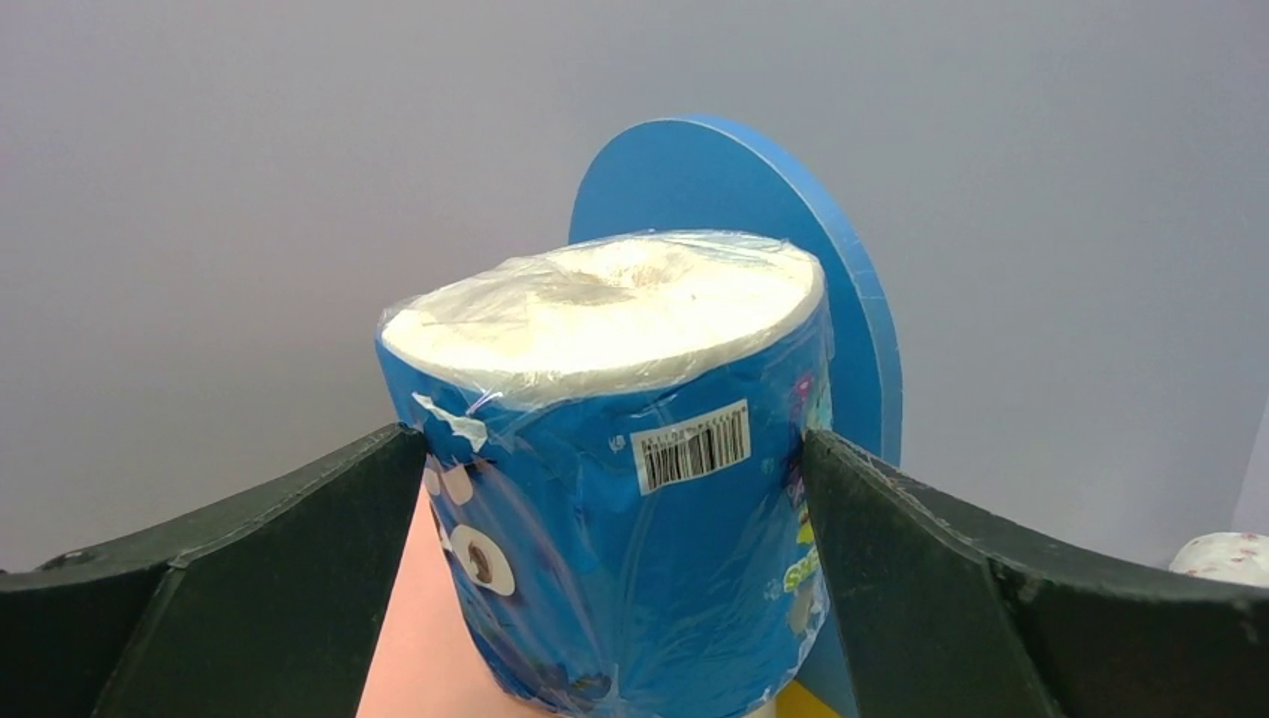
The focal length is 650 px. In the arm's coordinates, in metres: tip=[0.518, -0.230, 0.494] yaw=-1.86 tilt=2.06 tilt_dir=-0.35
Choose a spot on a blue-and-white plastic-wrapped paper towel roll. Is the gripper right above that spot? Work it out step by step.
Blue-and-white plastic-wrapped paper towel roll: at (605, 373)
Where the gripper would land: (608, 440)
Gap right in the image ≈ 0.004 m
Gap up in the image ≈ -0.025 m (measured parallel to the ground, though from here the point appears above the landing spot)
Image right, in the arm's axes = (cos(yaw), sin(yaw)) = (cos(-1.86), sin(-1.86)) = (-0.285, -0.958)
Image up, in the arm's axes = (-sin(yaw), cos(yaw)) = (0.958, -0.285)
Move = gap right × image right + gap up × image up = 0.004 × (-0.285, -0.958) + (-0.025) × (0.958, -0.285) = (-0.025, 0.003) m
New position = tip + move = (0.518, -0.230) + (-0.025, 0.003) = (0.493, -0.227) m
Length of the move = √((-0.025)² + 0.003²) = 0.025 m
Lined up (within 0.02 m)? 0.025 ≥ 0.02, so no
